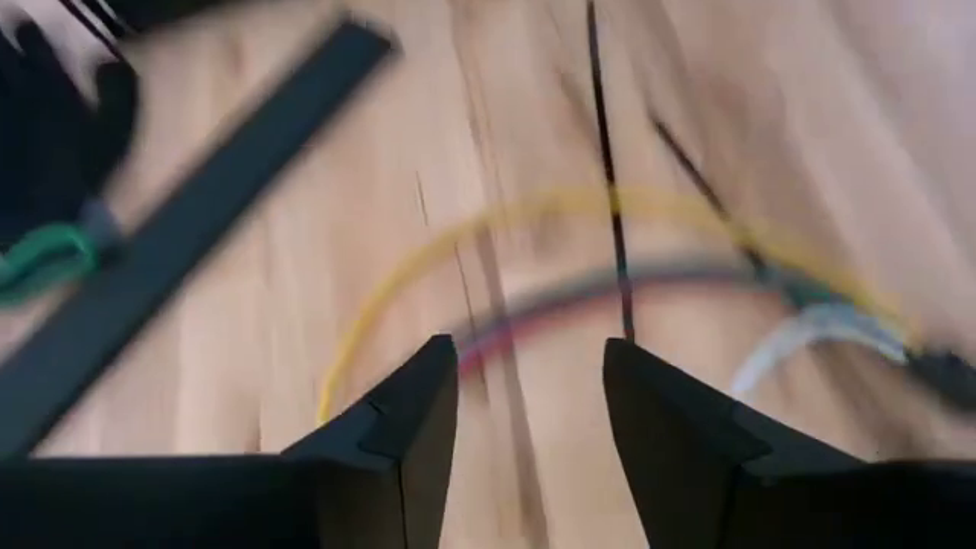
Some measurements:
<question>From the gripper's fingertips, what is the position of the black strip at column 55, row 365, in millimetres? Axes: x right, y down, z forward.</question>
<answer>(-243, 27, 151)</answer>
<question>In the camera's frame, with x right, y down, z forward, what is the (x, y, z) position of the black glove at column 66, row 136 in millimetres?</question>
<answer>(-269, -90, 308)</answer>
